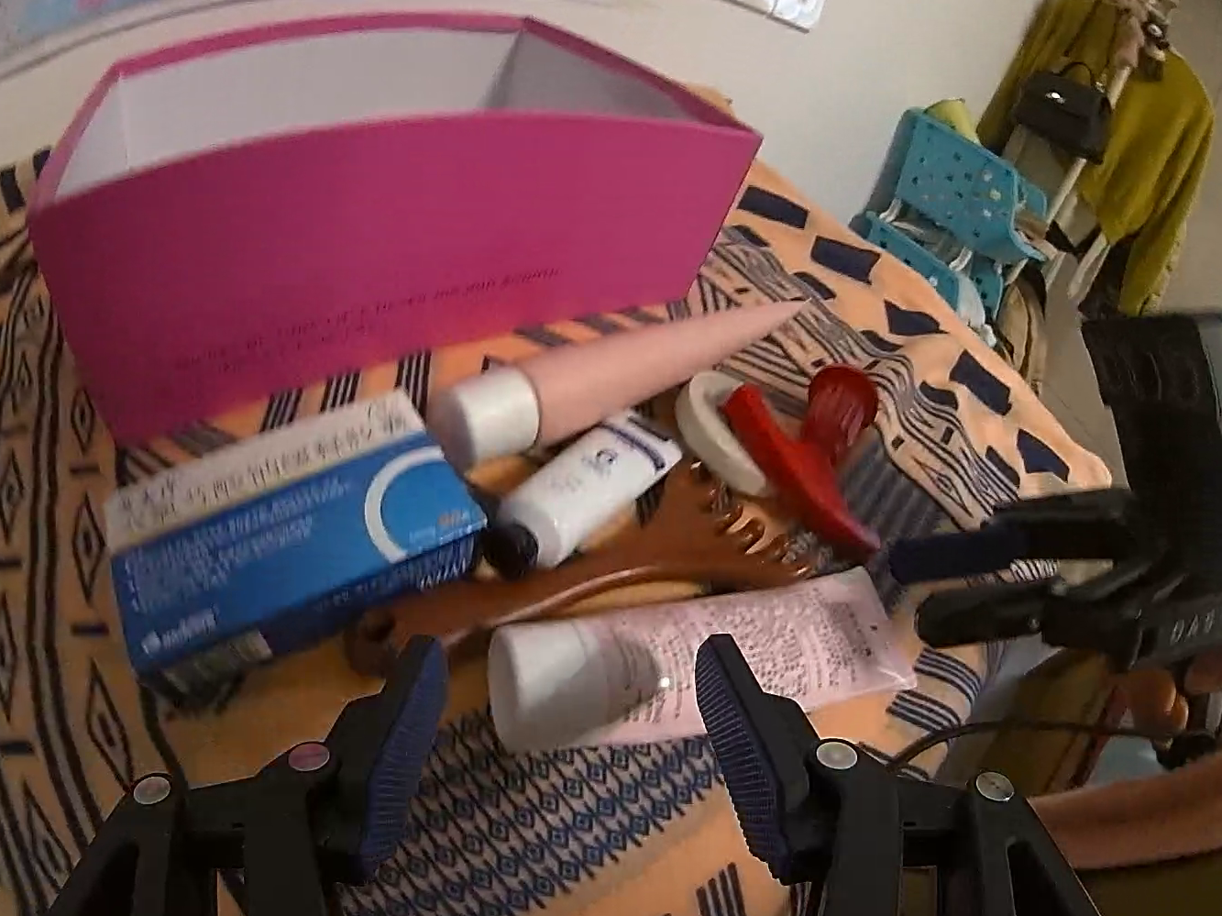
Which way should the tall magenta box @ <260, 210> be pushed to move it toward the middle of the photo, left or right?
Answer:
Right.
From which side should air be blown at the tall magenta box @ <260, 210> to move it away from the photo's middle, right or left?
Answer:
Right.
